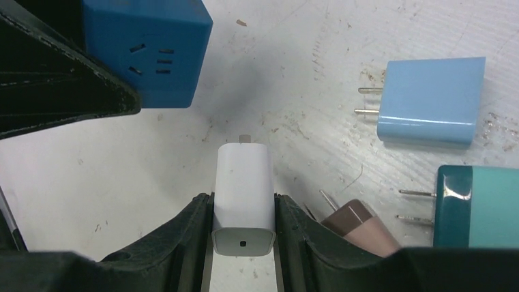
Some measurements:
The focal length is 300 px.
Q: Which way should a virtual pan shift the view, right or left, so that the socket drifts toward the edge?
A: right
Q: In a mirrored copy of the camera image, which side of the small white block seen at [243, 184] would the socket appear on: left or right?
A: right
